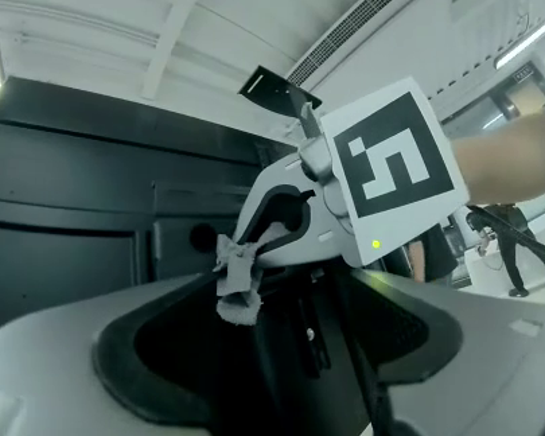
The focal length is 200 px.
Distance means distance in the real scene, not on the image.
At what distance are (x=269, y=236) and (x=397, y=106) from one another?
15.7cm

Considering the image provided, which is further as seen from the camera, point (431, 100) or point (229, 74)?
point (431, 100)

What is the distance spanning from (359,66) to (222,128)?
155.1 centimetres

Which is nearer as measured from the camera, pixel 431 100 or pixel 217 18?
pixel 217 18

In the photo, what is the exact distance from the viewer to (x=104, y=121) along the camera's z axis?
253 mm

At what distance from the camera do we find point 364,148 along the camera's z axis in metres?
0.12

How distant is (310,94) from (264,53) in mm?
1229

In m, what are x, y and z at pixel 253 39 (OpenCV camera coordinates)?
(-0.162, -1.320, 1.159)

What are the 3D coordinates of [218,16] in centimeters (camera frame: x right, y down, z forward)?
(-39.1, -131.9, 93.4)

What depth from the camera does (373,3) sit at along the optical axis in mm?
762

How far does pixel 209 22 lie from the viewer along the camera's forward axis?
957 mm

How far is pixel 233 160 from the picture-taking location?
0.39 meters

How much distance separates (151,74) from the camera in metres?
1.14

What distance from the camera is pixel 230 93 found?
1.65 meters

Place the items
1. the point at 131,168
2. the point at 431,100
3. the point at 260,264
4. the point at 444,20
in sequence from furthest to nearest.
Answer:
the point at 431,100
the point at 444,20
the point at 131,168
the point at 260,264

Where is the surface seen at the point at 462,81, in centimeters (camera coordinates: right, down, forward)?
(293.4, -194.8, 191.7)

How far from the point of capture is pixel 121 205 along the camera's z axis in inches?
9.48

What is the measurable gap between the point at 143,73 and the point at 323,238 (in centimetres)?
181.8

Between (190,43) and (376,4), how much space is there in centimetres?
133.5

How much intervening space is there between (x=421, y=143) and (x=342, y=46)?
156.7 cm

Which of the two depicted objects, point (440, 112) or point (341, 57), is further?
point (440, 112)

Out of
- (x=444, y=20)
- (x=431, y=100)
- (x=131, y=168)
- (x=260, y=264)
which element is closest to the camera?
(x=260, y=264)

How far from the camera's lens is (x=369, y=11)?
81.3 centimetres
